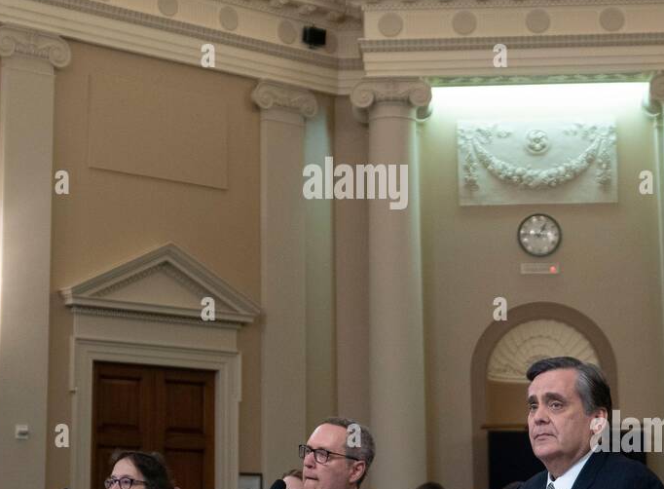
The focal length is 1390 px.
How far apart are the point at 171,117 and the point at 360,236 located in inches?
86.8

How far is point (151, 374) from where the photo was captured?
12.3m

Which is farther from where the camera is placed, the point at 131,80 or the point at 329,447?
the point at 131,80

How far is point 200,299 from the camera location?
40.9 feet

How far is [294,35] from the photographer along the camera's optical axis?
13.4 metres

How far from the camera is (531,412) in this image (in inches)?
165

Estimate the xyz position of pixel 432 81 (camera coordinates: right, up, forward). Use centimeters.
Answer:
(96, 156, 1326)

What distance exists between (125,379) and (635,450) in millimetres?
4824

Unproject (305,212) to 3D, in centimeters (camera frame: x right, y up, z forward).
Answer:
(-25, 30, 1328)

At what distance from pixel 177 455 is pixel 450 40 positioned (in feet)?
15.1

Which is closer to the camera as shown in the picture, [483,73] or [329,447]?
[329,447]

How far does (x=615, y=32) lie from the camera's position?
1307cm

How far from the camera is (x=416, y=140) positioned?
526 inches

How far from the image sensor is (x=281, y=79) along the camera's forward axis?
13251 mm

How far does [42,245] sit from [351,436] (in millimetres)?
6793

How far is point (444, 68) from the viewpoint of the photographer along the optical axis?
13.1 meters

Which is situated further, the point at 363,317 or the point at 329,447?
the point at 363,317

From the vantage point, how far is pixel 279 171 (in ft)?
43.0

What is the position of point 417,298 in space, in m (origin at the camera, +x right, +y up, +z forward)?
(0.79, -0.50, 12.84)

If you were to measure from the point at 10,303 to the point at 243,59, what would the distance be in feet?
10.9

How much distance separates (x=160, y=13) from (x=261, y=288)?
2685 mm
